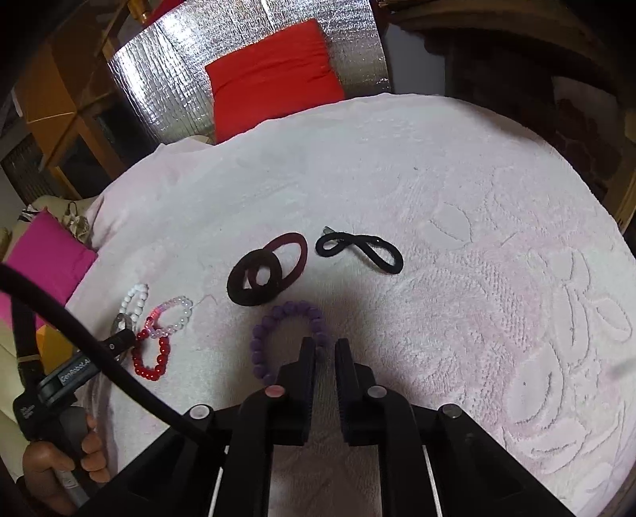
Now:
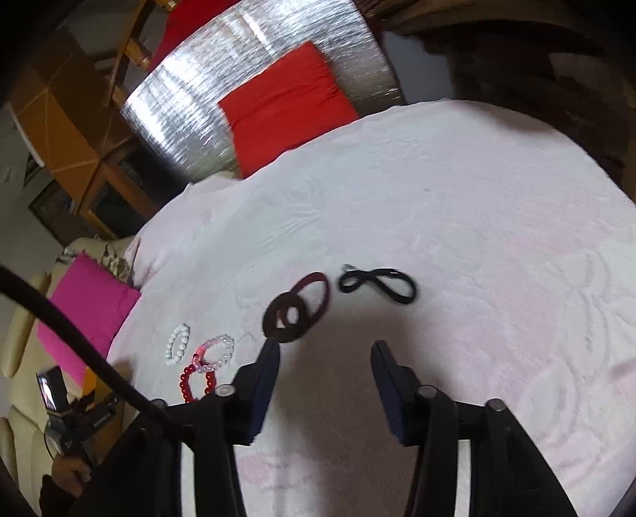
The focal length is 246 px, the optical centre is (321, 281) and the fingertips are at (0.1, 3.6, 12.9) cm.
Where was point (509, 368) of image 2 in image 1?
[499, 348]
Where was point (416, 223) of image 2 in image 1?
[403, 198]
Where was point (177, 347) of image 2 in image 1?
[131, 311]
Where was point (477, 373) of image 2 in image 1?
[467, 351]
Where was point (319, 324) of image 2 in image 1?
[292, 288]
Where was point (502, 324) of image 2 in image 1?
[492, 304]
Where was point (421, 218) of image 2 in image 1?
[410, 194]
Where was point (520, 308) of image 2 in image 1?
[509, 291]
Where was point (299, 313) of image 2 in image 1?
[270, 274]
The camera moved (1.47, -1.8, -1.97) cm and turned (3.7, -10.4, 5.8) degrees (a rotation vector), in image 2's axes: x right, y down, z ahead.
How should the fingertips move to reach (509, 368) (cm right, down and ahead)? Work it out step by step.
In image 1: (499, 348)
Lens distortion: significant, but it mostly cancels in the depth
Corrected for the turn = (499, 348) rotated by (-3.7, 10.4, -5.8) degrees = (592, 354)
Parallax in x = 592 − 509 = 83 px
Pixels from centre = 592 − 321 = 271 px
Depth = (focal length × move right − pixels from centre × move ahead) / parallax = (246 × 1.47 − 271 × (-1.97)) / 83 = (361.62 − (-533.87)) / 83 = 895.49 / 83 = 10.8 cm
Right of the camera ≈ 11.2 cm
Down from the camera ≈ 5.2 cm
Offset = (right, down, depth) − fingertips = (11.2, 5.2, 10.8) − (0.1, 3.6, 12.9) = (11.1, 1.6, -2.1) cm
Between the fingers? no
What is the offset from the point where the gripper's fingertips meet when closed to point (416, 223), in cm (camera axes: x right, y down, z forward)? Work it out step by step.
In image 1: (403, 198)
Lens distortion: small
Corrected for the turn = (403, 198) rotated by (-3.7, 10.4, -5.8) degrees = (445, 199)
Parallax in x = 445 − 416 = 29 px
Pixels from centre = 445 − 321 = 124 px
Depth = (focal length × move right − pixels from centre × move ahead) / parallax = (246 × 1.47 − 124 × (-1.97)) / 29 = (361.62 − (-244.28)) / 29 = 605.9 / 29 = 20.9 cm
Right of the camera ≈ 8.7 cm
Down from the camera ≈ -5.3 cm
Offset = (right, down, depth) − fingertips = (8.7, -5.3, 20.9) − (0.1, 3.6, 12.9) = (8.6, -8.9, 8.0) cm
Between the fingers? no
